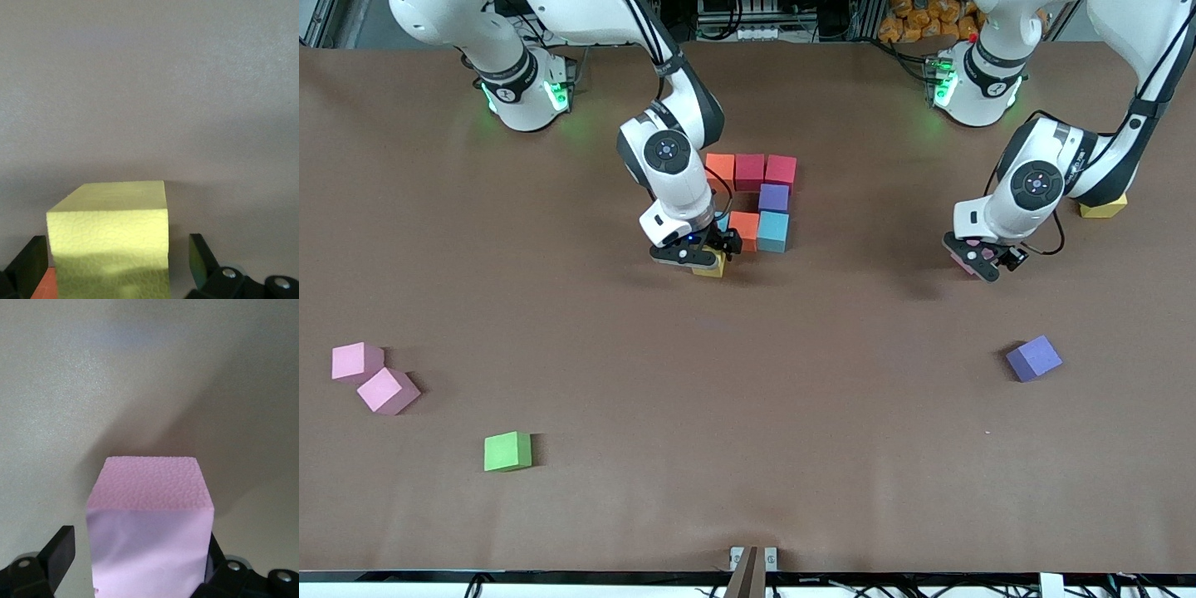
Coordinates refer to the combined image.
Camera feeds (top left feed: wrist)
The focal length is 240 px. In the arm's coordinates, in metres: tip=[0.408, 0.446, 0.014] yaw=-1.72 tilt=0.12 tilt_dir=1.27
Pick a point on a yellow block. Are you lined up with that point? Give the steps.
Yellow block: at (111, 239)
Spot straight below the gripper: (118, 238)
Error right in the image: about 0.005 m (measured in the arm's xy plane; from this camera angle, the point appears left of the landing spot)
Error up in the image: about 0.023 m
Image right, in the arm's axes = (cos(yaw), sin(yaw)) = (cos(-1.72), sin(-1.72)) = (-0.149, -0.989)
Image up, in the arm's axes = (-sin(yaw), cos(yaw)) = (0.989, -0.149)
Move = error right * image right + error up * image up = 0.005 * (-0.149, -0.989) + 0.023 * (0.989, -0.149) = (0.022, -0.008) m
Goal = tip + move = (0.408, 0.446) + (0.022, -0.008) = (0.430, 0.438) m
Length of the move = sqrt(0.022^2 + (-0.008)^2) = 0.023 m
Lined up (within 0.02 m)? 0.023 >= 0.02, so no
